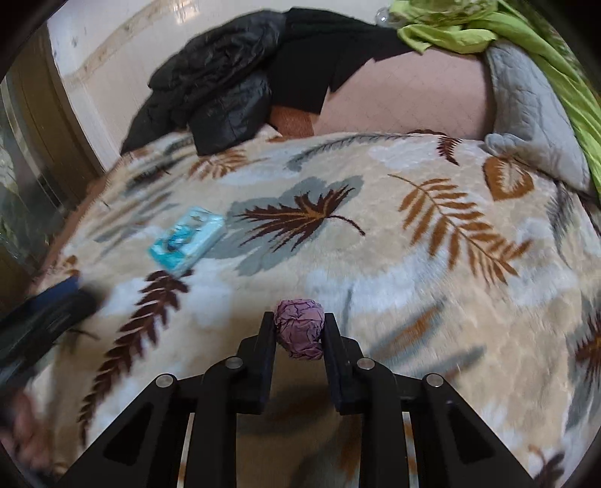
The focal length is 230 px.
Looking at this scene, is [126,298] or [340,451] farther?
[126,298]

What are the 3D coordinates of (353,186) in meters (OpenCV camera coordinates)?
(0.062, -0.080, 0.237)

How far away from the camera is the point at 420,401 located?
0.200ft

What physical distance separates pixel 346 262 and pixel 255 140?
0.31 m

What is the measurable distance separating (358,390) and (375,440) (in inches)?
0.98

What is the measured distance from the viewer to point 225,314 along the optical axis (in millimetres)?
169

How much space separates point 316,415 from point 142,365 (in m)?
0.14

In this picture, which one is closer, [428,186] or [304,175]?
[428,186]

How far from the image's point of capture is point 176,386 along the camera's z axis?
0.07m

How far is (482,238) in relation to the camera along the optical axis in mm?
163

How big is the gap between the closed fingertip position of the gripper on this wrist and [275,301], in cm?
4.2

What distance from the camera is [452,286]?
0.463 ft

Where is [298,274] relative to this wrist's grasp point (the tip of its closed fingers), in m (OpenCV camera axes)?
(0.001, -0.025, 0.049)

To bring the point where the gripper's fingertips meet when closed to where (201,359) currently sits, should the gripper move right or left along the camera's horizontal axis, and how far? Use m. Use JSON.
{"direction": "left", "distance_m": 0.070}

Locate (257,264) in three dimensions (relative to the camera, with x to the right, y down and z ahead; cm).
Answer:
(-3.3, 0.4, 19.4)

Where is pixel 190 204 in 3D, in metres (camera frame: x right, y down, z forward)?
(-0.139, -0.073, 0.275)

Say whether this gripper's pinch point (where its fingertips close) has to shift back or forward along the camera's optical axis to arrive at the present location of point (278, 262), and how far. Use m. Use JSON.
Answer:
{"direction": "forward", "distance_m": 0.062}

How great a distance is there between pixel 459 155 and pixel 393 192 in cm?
17.4

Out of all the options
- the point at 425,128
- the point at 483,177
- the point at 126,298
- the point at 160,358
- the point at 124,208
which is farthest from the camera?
the point at 425,128

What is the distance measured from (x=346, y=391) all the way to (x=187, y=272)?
18.2cm

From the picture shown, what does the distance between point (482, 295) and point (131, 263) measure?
32.8 centimetres

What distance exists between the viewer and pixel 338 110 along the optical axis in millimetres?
359

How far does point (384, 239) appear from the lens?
0.18 meters

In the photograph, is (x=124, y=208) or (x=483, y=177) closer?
(x=483, y=177)

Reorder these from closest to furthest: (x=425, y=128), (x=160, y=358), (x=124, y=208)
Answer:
1. (x=160, y=358)
2. (x=124, y=208)
3. (x=425, y=128)

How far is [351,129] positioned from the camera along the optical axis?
0.38m

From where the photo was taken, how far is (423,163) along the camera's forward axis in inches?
9.98
